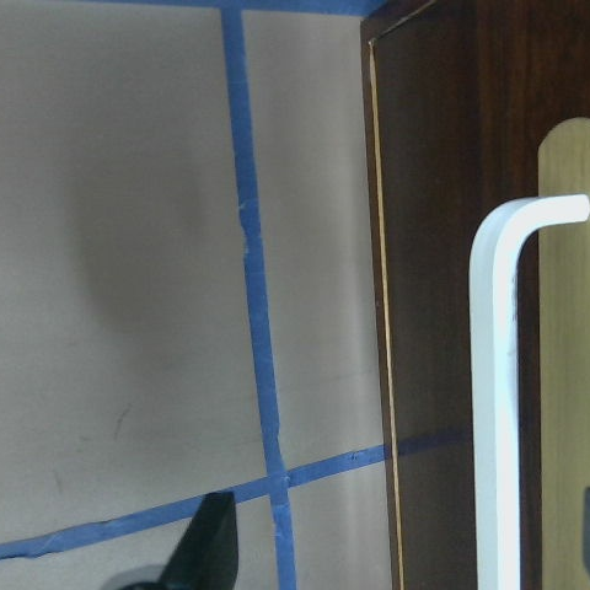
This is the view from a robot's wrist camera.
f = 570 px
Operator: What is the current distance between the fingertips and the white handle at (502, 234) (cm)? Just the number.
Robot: 7.9
